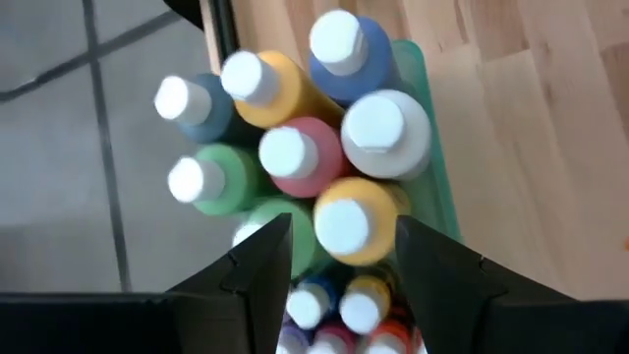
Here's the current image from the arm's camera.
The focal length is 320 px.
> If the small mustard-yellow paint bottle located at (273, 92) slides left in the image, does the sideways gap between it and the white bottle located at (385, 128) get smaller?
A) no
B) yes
A
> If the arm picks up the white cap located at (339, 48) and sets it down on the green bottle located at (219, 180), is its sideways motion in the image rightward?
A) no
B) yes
A
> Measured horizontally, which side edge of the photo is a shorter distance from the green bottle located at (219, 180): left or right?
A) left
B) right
A
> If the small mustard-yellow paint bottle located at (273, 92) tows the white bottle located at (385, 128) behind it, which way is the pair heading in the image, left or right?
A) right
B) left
B
